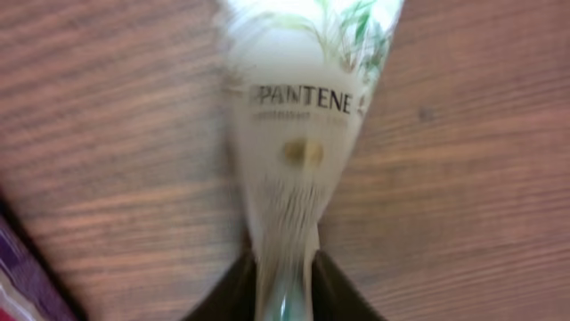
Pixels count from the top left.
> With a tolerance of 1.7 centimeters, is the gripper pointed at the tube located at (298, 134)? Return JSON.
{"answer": false}
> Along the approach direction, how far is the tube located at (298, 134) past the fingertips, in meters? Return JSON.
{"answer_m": 0.045}
